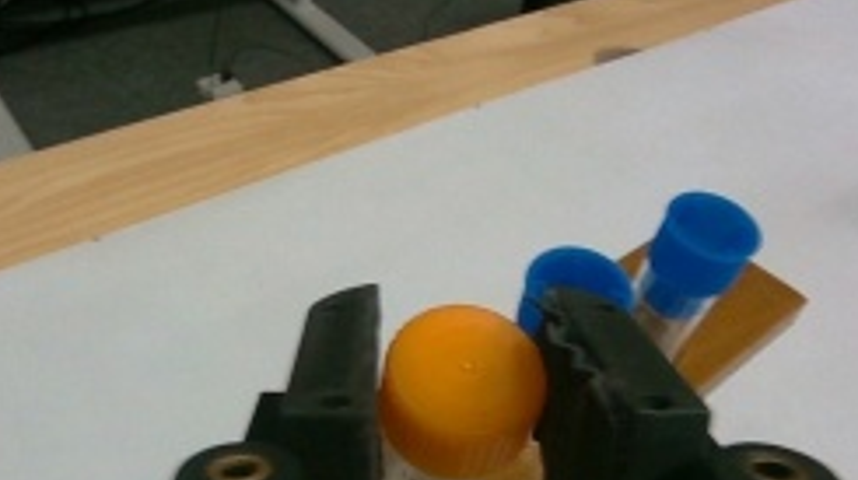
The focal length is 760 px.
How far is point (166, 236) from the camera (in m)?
0.294
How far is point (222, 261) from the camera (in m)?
0.287
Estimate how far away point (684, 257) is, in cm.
12.6
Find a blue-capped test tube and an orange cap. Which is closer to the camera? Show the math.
Blue-capped test tube: pixel (705, 243), depth ≈ 12.5 cm
Orange cap: pixel (464, 366), depth ≈ 8.8 cm
Comparison: 8.8 < 12.5
Closer: orange cap
